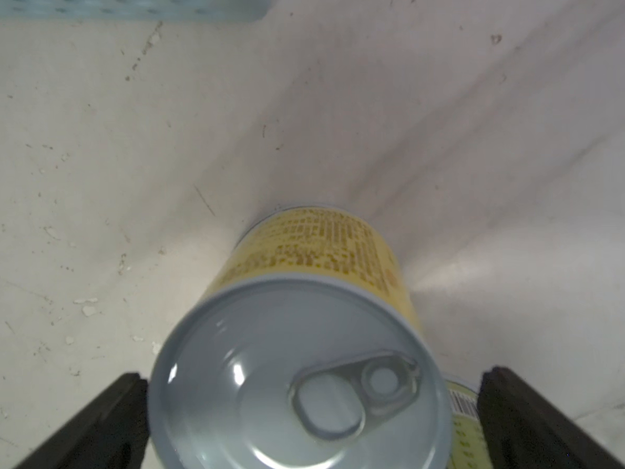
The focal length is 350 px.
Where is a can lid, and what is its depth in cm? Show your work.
Location: (301, 406)
Endpoints: (149, 392), (447, 392)
Span in the image = 447 − 149 = 298 px
Physical span ≈ 7.5 cm
Distance = focal length × physical span / span in the image = 350 × 7.5 / 298 = 8.8 cm
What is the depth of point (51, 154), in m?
0.147
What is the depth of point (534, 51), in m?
0.124
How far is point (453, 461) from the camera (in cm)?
11.2
